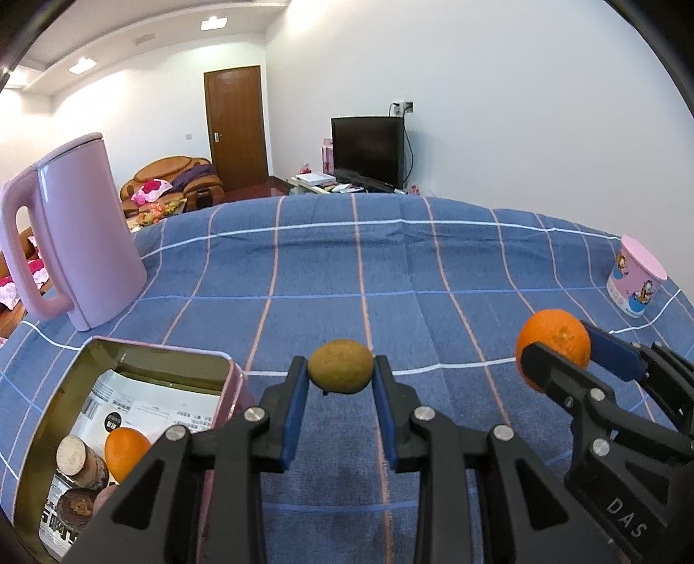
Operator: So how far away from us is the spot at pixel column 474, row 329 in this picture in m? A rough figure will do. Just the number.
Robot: 0.2
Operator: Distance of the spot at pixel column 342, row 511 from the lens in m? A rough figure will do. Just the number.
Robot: 0.1
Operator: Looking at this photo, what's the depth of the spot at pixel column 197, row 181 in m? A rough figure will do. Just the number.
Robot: 2.6
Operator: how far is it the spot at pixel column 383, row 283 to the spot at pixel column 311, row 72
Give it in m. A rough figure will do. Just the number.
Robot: 2.8
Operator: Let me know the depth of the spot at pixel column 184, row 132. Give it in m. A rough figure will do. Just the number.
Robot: 2.8
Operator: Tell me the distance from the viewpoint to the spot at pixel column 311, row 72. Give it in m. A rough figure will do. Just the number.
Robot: 1.9
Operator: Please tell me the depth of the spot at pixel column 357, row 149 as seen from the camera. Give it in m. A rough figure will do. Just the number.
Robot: 1.6
